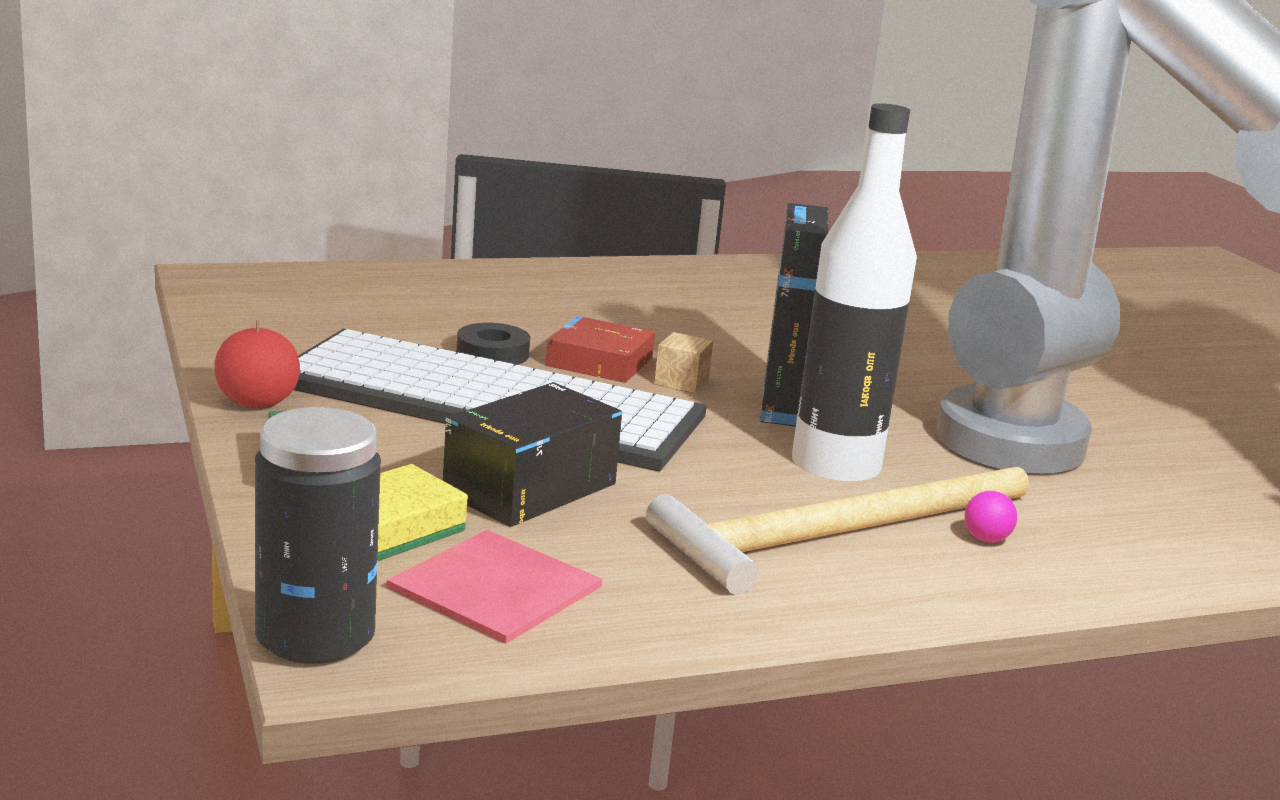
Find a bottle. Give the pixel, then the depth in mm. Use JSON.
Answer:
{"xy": [858, 316], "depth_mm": 1233}

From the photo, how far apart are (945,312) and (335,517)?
974 millimetres

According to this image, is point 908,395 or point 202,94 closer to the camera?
point 908,395

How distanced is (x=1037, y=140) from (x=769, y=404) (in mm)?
319

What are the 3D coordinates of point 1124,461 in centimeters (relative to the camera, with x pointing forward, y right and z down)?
(138.0, 42.7, 5.4)

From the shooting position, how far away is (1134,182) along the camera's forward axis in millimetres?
6591

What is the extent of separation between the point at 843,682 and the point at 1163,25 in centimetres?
57.1

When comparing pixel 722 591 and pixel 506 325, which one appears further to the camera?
pixel 506 325

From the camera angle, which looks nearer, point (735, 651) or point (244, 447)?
point (735, 651)

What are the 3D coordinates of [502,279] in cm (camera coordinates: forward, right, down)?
(169.2, -14.9, -13.0)

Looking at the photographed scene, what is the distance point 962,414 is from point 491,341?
0.435m

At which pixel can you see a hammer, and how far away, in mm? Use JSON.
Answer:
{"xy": [812, 521], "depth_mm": 1165}

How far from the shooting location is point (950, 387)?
4.959ft

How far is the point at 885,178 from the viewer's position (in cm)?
121.3

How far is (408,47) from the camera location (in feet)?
10.468

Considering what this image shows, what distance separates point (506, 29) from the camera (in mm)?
4959

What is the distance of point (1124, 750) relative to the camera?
8.513ft

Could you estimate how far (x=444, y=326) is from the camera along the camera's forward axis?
60.57 inches

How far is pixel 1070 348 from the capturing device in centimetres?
130.5
